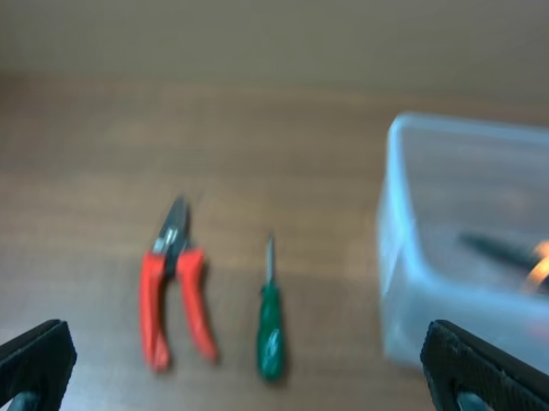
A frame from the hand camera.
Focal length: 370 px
- Need the left-right offset of the container located at (508, 182) wrt the fingertips. No need to be exact. Say it as you would aloud.
- twenty-three centimetres right
- How distant is the pliers located at (173, 260) from the gripper fingertips? No need to be exact. Say it as you would aloud.
- twenty-two centimetres
- how far to strafe and how far to raise or lower to aim at the screwdriver located at (269, 347)
No need to be exact. Say it as you would aloud.
- one centimetre right and twelve centimetres down
